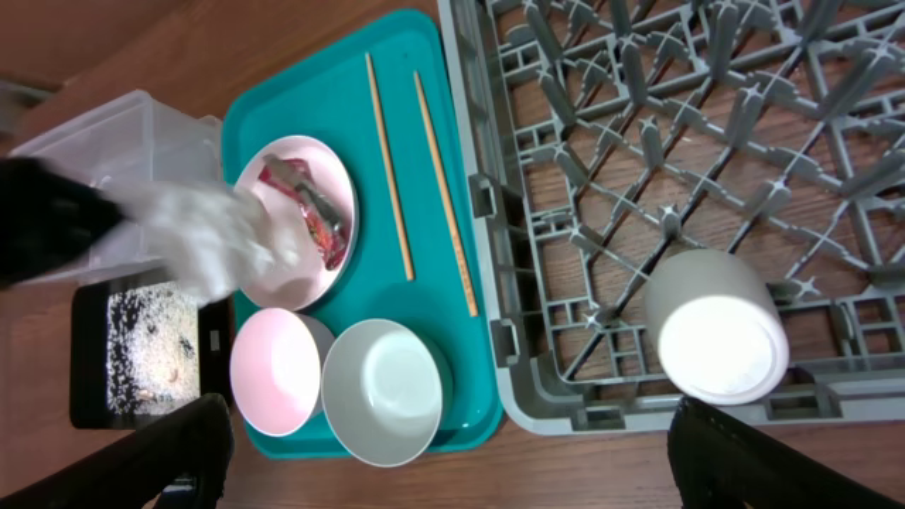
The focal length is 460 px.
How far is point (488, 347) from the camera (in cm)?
38.6
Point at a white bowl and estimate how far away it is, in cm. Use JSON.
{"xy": [382, 386], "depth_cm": 42.7}
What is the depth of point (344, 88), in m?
0.485
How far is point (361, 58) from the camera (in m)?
0.478
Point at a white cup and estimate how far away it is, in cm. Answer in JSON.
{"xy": [714, 325], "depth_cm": 20.5}
